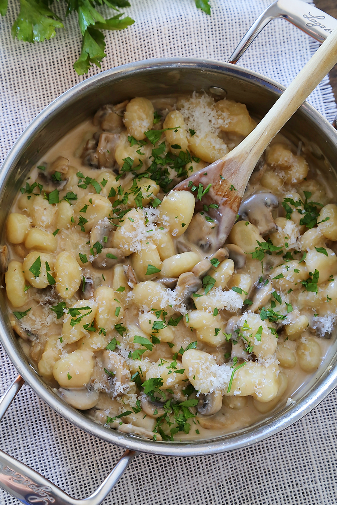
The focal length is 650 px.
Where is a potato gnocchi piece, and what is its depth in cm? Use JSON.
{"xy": [287, 163], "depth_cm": 45.6}
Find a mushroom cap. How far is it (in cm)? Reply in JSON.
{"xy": [260, 211], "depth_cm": 44.6}
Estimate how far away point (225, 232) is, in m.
0.439
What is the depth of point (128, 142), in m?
0.450
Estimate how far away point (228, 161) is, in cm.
43.0
